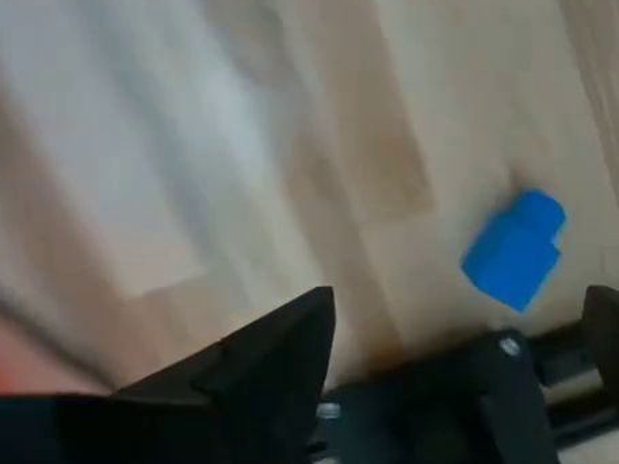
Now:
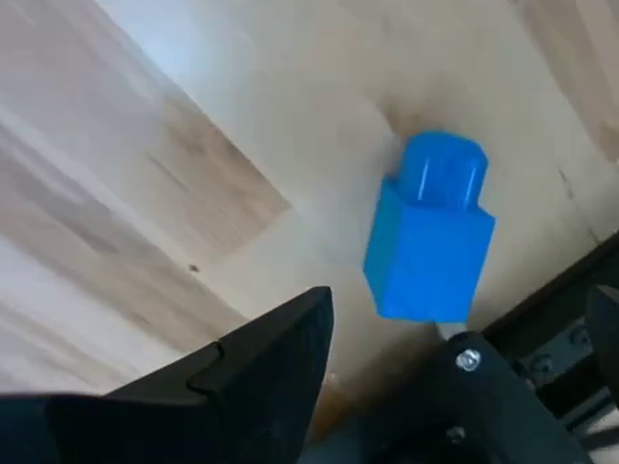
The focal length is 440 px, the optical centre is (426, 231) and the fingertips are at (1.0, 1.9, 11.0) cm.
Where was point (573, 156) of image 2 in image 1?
[611, 243]
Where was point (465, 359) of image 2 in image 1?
[506, 343]
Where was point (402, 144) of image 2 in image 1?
[516, 194]
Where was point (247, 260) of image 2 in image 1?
[394, 230]
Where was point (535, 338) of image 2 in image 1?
[560, 349]
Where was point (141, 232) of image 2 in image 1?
[346, 191]
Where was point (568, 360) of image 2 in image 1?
[576, 374]
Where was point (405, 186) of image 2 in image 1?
[512, 215]
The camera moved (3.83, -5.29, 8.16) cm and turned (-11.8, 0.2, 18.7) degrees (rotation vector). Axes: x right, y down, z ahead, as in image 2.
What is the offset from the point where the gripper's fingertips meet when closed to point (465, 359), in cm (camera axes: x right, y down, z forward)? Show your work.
In image 1: (506, 343)
Lens distortion: small
Corrected for the turn = (506, 343) rotated by (11.8, -0.2, -18.7) degrees = (519, 221)
Parallax in y = 221 - 359 = -138 px
Pixels from centre = 221 - 231 = -10 px
Depth = (focal length × move down - pixels from centre × move ahead) / parallax = (440 × (-5.29) - (-10) × 8.16) / (-138) = (-2327.6 - (-81.6)) / (-138) = -2246 / (-138) = 16.3 cm
Right of the camera = (x - centre x) × depth / focal length = (465 - 426) × 16.3 / 440 = 1.4 cm
Down from the camera = (y - centre y) × depth / focal length = (359 - 231) × 16.3 / 440 = 4.7 cm
Offset = (right, down, depth) - fingertips = (1.4, 4.7, 16.3) - (1.0, 1.9, 11.0) = (0.4, 2.8, 5.3) cm
If I closed now, would that point be between the fingertips? no
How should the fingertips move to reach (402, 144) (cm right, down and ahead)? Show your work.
In image 1: (516, 194)
Lens distortion: small
Corrected for the turn = (516, 194) rotated by (11.8, -0.2, -18.7) degrees = (486, 73)
Parallax in x = 486 - 402 = 84 px
Pixels from centre = 486 - 426 = 60 px
Depth = (focal length × move right - pixels from centre × move ahead) / parallax = (440 × 3.83 - 60 × 8.16) / 84 = (1685.2 - 489.6) / 84 = 1195.6 / 84 = 14.2 cm
Right of the camera = (x - centre x) × depth / focal length = (402 - 426) × 14.2 / 440 = -0.8 cm
Down from the camera = (y - centre y) × depth / focal length = (144 - 231) × 14.2 / 440 = -2.8 cm
Offset = (right, down, depth) - fingertips = (-0.8, -2.8, 14.2) - (1.0, 1.9, 11.0) = (-1.8, -4.7, 3.2) cm
If I closed now, would that point be between the fingertips? no
